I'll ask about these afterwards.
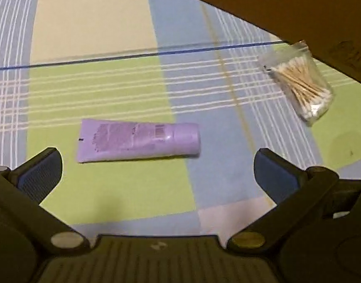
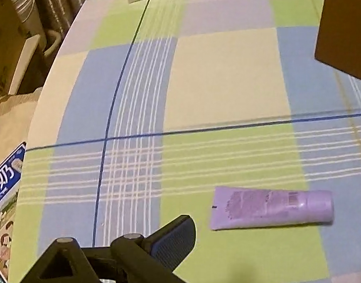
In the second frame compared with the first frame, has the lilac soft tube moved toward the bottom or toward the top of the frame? Toward the bottom.
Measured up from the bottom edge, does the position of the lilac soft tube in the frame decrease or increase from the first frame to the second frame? Decrease.
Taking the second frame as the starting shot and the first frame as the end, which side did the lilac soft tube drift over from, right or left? Right.
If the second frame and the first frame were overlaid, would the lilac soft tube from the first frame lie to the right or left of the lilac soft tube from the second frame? Left.
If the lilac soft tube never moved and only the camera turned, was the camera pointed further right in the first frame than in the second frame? Yes.
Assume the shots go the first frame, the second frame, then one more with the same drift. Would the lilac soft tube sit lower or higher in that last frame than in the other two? Lower.
